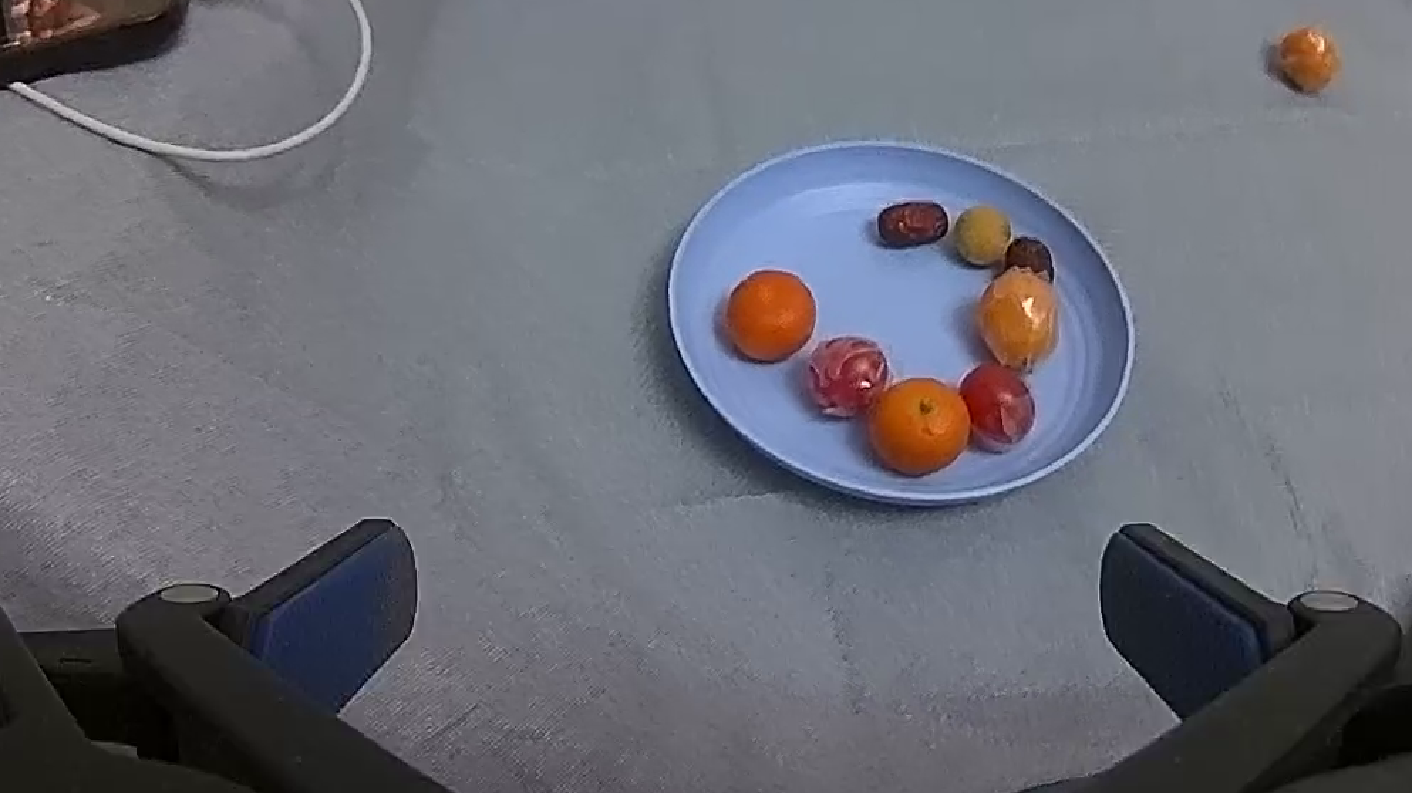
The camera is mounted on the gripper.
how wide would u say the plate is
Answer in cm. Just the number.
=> 19.7
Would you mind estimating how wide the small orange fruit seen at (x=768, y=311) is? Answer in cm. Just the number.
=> 3.7
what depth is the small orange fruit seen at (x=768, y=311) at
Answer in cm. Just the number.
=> 42.9
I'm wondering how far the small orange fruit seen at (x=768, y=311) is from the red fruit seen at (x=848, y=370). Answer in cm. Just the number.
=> 4.3
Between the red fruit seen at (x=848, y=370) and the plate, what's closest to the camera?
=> red fruit
